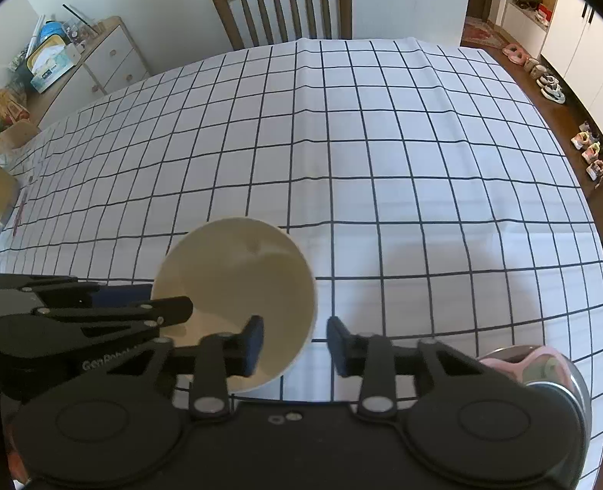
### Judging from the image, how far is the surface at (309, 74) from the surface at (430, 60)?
roughly 18.1 cm

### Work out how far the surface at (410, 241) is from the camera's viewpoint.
roughly 22.4 cm

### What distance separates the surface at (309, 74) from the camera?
roughly 32.6 cm

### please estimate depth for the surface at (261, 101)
roughly 31.4 cm

